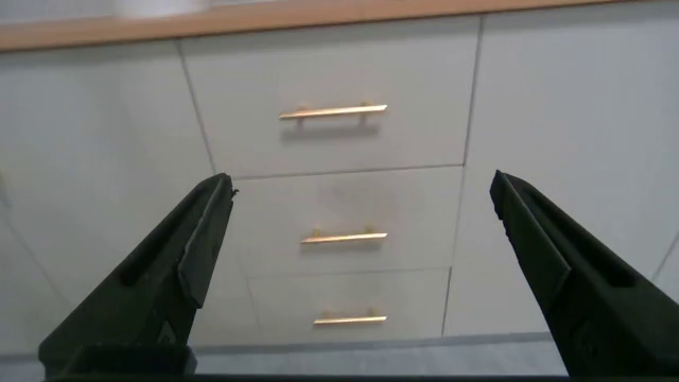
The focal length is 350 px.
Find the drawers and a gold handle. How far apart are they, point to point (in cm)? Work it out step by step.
Drawers: at (330, 149), depth ≈ 58.6 cm
Gold handle: at (331, 111), depth ≈ 53.1 cm
Difference in the image plane ≈ 5.1 cm
Depth difference = 58.6 - 53.1 = 5.5 cm
Straight-line distance = sqrt(difference in the image plane^2 + depth difference^2) = sqrt(5.1^2 + 5.5^2) = 7.5 cm
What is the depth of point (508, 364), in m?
0.854
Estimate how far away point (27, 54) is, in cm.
48.4
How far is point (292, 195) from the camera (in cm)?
63.5
